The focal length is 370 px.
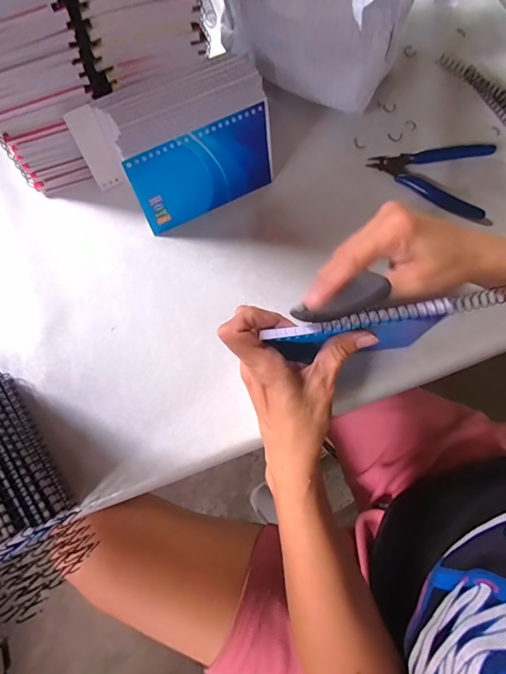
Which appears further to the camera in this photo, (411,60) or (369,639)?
(411,60)

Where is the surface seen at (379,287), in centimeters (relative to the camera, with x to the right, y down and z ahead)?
(7.6, -3.0, 22.3)

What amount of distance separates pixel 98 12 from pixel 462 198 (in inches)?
13.60

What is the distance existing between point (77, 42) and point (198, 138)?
0.103 metres

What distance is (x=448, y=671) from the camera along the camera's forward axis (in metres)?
0.207

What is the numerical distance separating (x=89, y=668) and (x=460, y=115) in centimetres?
136.3

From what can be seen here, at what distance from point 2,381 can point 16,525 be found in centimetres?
13.3

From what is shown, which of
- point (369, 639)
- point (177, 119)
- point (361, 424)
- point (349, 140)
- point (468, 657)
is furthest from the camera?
point (361, 424)

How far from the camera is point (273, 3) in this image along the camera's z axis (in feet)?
0.987

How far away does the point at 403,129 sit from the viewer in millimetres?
403

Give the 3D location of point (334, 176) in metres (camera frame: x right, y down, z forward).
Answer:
(0.085, -0.167, 0.388)

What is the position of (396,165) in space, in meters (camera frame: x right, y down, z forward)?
(0.147, -0.175, 0.381)

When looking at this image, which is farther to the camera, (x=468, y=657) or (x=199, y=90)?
(x=199, y=90)

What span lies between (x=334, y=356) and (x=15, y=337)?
274 millimetres

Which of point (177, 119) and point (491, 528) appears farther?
point (177, 119)

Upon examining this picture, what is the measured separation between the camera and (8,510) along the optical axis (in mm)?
216

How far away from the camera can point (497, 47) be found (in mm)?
437

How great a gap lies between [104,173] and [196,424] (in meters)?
0.255

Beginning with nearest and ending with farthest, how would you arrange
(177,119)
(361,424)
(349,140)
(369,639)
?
1. (369,639)
2. (177,119)
3. (349,140)
4. (361,424)

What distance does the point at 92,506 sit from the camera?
0.944ft

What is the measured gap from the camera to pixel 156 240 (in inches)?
14.16

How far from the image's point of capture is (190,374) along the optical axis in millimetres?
321

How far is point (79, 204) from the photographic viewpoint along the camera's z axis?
0.372 meters
